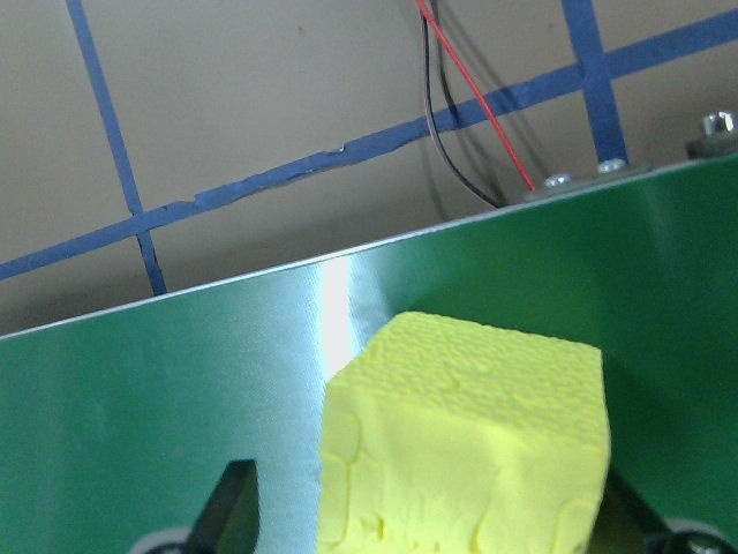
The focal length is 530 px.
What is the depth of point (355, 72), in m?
0.231
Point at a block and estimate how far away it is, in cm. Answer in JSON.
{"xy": [461, 440], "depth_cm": 10.8}
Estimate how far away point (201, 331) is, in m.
0.200
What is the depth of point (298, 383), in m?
0.188
